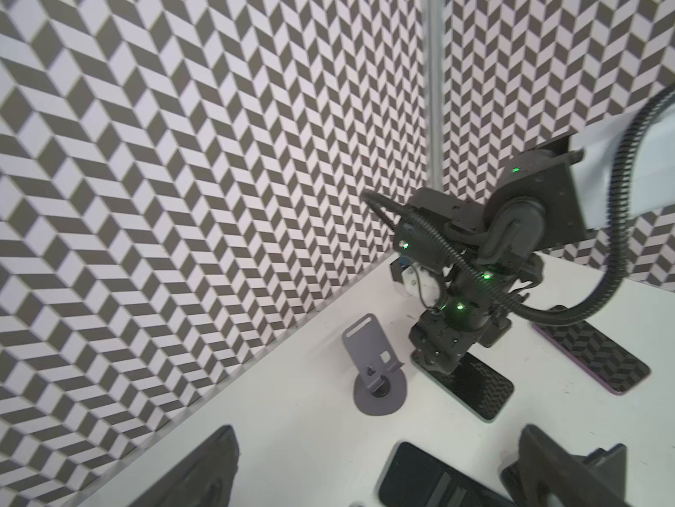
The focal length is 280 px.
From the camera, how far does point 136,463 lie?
1.388 feet

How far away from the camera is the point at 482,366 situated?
0.392m

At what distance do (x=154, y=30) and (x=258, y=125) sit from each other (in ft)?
0.449

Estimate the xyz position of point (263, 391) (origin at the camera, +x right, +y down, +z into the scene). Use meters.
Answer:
(-0.117, 0.212, 0.462)

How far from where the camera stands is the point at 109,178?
37.1cm

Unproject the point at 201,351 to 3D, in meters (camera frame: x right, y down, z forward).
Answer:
(-0.225, 0.159, 0.501)

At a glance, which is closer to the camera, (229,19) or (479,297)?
(479,297)

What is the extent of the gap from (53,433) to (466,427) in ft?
1.762

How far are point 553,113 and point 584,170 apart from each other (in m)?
0.473

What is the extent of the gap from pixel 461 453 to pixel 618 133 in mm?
341

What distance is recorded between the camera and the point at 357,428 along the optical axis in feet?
1.228

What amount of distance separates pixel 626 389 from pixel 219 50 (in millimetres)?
661

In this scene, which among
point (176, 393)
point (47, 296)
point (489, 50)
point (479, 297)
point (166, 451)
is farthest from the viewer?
point (489, 50)

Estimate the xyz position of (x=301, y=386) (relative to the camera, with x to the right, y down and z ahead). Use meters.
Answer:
(-0.055, 0.202, 0.451)

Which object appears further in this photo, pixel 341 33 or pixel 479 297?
pixel 341 33

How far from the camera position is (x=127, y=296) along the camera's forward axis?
414 mm

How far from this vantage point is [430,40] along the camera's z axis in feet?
2.000

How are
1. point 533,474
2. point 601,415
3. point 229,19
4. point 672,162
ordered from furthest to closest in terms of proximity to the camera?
point 229,19 > point 601,415 > point 672,162 > point 533,474

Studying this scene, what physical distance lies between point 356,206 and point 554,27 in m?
0.444

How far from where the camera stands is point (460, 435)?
0.333 metres

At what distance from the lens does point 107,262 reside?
1.286 feet

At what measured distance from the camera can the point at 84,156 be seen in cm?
35.4
